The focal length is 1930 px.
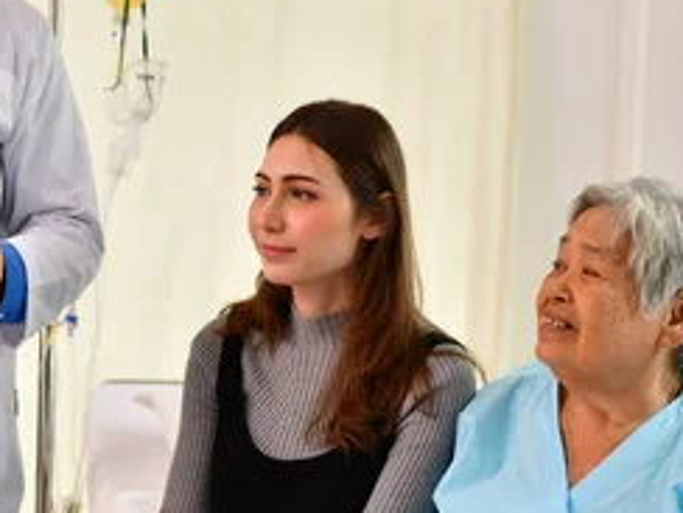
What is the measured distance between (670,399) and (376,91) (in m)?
1.96

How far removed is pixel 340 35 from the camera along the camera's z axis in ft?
12.9

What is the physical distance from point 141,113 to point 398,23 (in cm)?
72

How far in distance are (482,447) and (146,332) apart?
1.84 metres

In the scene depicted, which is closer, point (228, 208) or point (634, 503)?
point (634, 503)

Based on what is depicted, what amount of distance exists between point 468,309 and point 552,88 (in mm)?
548

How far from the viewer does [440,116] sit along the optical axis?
3989 mm

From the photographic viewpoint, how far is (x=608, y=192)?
2080 millimetres

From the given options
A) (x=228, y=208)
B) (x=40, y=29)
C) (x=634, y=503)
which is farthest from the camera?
(x=228, y=208)

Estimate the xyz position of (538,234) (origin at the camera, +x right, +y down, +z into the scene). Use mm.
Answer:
(382, -43, 3789)

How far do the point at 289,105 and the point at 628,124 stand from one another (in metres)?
0.83

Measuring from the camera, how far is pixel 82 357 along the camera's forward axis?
12.6 feet

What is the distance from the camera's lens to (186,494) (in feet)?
7.56

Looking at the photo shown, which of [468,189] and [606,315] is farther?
[468,189]

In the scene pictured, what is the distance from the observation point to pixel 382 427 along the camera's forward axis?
2.20 metres

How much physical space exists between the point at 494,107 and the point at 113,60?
788mm

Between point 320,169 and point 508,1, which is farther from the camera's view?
point 508,1

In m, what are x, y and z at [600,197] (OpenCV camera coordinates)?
(0.28, -0.06, 2.09)

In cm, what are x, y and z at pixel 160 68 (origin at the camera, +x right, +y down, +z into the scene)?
(-36, -37, 380)

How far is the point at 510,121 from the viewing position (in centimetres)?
401

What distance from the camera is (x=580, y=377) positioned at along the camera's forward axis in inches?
81.3

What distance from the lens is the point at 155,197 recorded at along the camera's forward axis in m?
3.88

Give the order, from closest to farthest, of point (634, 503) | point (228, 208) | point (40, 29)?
point (634, 503) → point (40, 29) → point (228, 208)
